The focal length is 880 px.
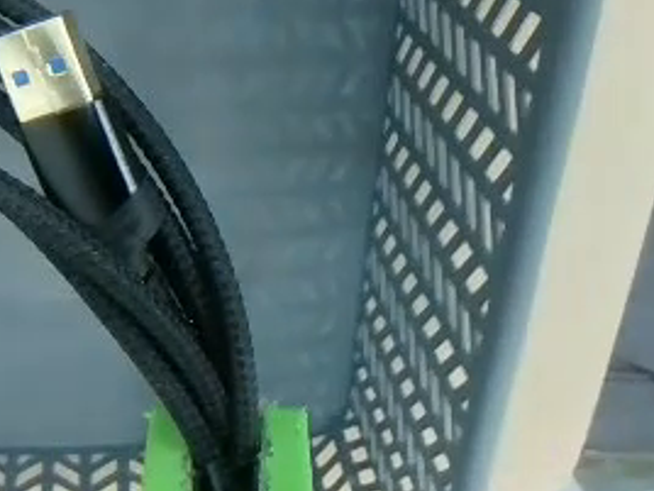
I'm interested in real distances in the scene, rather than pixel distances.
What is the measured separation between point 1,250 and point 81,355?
2.23 inches

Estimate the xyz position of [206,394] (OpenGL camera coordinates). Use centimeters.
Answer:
(-1.8, -2.2, -13.1)

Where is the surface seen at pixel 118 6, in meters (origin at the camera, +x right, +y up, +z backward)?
(-0.071, 0.077, -0.282)

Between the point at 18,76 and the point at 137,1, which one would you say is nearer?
the point at 18,76

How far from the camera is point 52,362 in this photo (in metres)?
0.351

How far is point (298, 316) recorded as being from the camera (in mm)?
359

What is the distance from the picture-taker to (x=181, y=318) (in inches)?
5.09

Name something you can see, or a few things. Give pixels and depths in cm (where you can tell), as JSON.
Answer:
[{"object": "gold USB plug", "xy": [40, 81], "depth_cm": 10.9}, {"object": "braided strands", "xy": [130, 260]}]

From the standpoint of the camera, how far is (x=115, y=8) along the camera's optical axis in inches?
11.14

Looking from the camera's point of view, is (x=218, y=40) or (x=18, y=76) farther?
(x=218, y=40)

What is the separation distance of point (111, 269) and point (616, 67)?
26.0cm

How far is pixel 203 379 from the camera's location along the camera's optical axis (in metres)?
0.129

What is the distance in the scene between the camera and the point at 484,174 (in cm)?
22.8

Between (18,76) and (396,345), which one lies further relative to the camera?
(396,345)

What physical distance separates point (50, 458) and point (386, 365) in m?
0.158

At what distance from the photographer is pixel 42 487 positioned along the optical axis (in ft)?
1.168

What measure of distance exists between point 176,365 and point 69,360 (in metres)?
0.240

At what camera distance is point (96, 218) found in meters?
0.118
